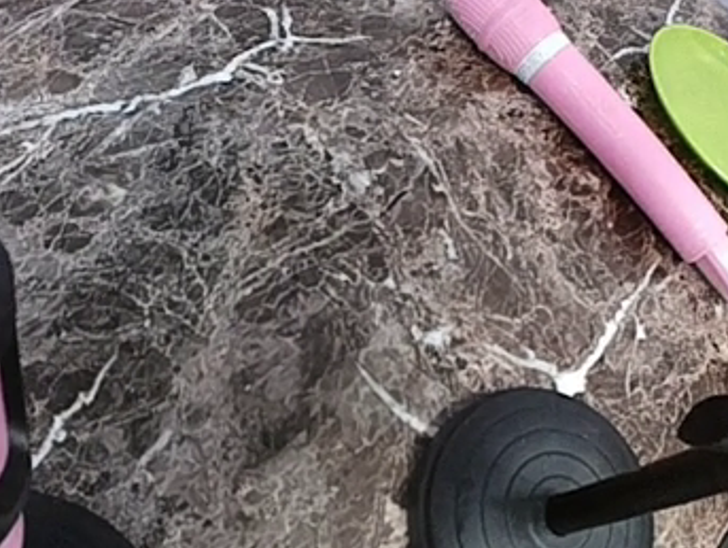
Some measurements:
**How far apart, point to point, are pixel column 378, row 336 and pixel column 264, row 221, in inches? Just the number.**
2.7

**farther from camera: pixel column 378, row 336 than pixel column 32, row 317?**
yep

**checking depth order, pixel column 533, row 508 or pixel column 264, row 221 nearer the camera?**
pixel column 533, row 508

